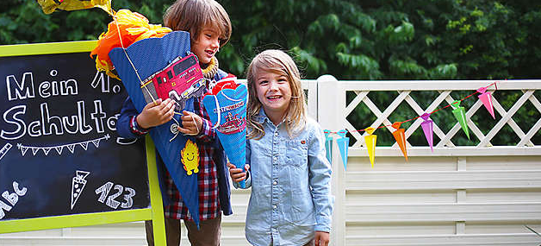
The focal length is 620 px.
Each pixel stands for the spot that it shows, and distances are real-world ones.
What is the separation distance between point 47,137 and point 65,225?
0.31m

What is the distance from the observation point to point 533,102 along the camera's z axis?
3.24m

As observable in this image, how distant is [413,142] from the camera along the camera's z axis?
5.02 metres

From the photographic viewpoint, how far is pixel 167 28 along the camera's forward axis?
7.21ft

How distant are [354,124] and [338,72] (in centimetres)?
52

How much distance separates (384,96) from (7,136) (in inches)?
139

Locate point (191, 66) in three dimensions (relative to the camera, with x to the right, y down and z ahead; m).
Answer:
(-0.26, -0.19, 2.06)

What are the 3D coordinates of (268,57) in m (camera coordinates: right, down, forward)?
(-0.01, -0.24, 2.32)

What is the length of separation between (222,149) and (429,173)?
4.43 feet

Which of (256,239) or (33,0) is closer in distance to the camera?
(256,239)

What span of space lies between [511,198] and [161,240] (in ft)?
6.40

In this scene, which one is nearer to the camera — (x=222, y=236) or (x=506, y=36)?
(x=222, y=236)

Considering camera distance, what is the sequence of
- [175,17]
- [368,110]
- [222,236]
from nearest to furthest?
[175,17], [222,236], [368,110]

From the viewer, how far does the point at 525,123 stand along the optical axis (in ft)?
17.3

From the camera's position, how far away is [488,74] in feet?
18.6

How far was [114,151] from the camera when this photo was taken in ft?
7.20

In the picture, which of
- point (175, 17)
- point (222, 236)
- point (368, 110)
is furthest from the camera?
point (368, 110)

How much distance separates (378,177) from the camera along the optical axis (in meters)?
3.19

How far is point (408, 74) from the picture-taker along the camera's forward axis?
5.37 meters

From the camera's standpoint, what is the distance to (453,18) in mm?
5487

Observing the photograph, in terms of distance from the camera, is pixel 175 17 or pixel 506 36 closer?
pixel 175 17

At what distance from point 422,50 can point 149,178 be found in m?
3.84

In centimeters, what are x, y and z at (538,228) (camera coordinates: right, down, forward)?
(140, 55, 328)
